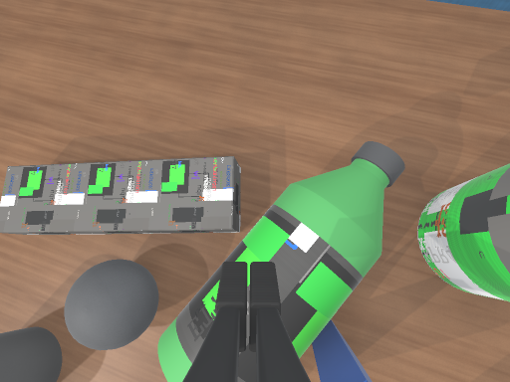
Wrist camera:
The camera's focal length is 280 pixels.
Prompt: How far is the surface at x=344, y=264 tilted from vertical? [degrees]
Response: about 59°

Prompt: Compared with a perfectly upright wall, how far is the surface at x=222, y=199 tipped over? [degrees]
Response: about 90°

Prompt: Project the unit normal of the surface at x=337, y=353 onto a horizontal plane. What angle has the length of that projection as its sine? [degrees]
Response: about 90°

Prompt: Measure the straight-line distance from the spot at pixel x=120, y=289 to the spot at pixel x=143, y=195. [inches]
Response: about 2.6 in

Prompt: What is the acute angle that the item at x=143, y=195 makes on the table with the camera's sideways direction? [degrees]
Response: about 0°

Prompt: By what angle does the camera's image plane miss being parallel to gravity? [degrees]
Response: about 75°

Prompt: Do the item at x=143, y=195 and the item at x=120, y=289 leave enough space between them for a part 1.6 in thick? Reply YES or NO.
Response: NO

